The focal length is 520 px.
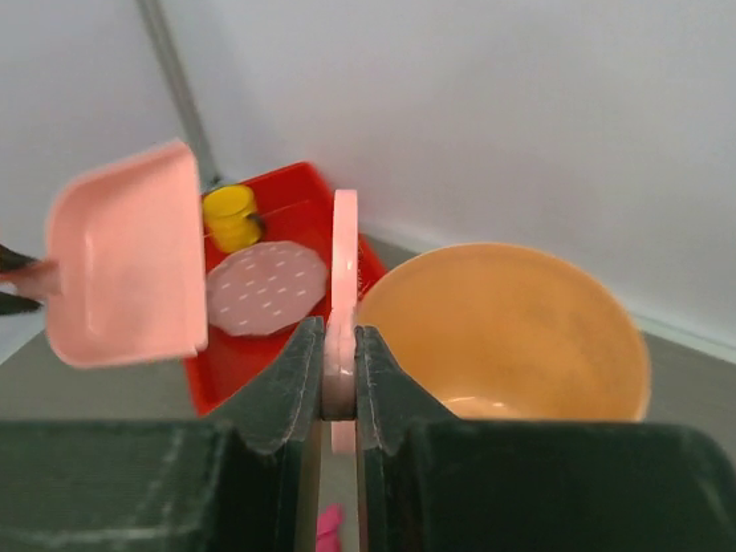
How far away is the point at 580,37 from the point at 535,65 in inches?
2.26

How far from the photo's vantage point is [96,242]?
384mm

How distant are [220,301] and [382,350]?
2.373ft

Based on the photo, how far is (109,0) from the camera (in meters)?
0.796

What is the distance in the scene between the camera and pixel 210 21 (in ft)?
2.718

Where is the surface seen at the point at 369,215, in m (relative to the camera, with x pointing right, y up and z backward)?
(0.002, 0.108, -0.932)

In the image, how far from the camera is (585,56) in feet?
1.827

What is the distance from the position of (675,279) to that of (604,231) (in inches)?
4.19

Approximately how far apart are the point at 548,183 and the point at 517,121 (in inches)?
3.70

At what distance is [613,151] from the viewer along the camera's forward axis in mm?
610

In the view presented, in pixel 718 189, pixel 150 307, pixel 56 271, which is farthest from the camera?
pixel 718 189

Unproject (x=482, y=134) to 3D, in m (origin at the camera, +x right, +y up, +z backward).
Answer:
(0.151, 0.188, -0.692)

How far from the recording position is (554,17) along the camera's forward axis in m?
0.548

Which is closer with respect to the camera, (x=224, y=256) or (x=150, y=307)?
(x=150, y=307)

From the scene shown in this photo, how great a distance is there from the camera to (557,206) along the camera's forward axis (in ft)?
2.301

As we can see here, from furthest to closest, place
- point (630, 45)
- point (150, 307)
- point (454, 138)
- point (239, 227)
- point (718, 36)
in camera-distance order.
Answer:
1. point (239, 227)
2. point (454, 138)
3. point (630, 45)
4. point (718, 36)
5. point (150, 307)

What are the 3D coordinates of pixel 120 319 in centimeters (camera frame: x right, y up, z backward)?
(-17.7, -3.1, -36.3)

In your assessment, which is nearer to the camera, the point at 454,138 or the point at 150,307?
the point at 150,307

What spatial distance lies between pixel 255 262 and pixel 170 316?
0.524 metres

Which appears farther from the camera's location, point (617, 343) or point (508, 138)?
point (508, 138)

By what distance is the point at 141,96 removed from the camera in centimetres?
90.0

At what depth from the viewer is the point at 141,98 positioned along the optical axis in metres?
0.901

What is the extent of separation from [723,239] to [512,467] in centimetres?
70.1
